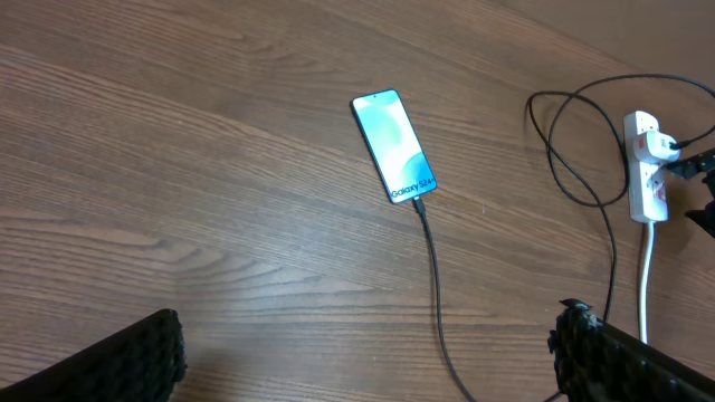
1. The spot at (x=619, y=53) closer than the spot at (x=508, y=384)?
No.
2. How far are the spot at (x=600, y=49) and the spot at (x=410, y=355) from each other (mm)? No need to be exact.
685 mm.
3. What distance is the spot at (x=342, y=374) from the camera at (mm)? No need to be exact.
422 mm.
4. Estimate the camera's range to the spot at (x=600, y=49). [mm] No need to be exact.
702 mm.
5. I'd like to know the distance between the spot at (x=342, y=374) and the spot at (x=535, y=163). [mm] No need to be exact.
436 mm.
